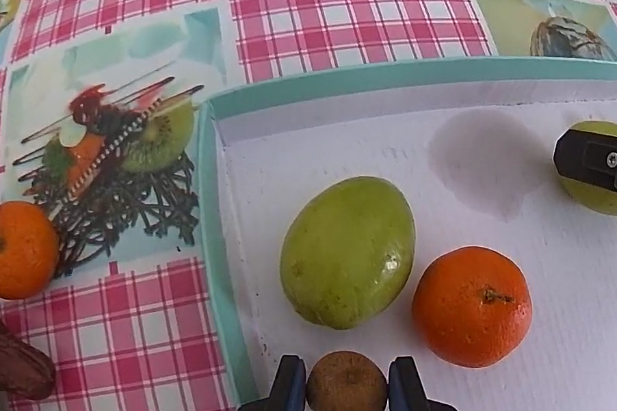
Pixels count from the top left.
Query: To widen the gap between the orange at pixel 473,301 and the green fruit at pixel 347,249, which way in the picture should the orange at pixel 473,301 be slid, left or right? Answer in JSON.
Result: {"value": "right"}
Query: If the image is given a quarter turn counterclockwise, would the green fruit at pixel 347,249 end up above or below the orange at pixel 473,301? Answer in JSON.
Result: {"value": "below"}
